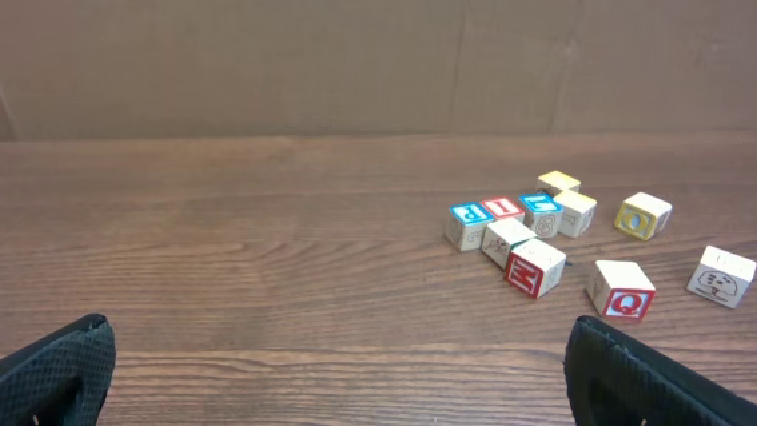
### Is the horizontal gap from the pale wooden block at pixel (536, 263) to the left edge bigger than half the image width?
yes

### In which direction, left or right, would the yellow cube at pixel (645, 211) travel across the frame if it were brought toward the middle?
left

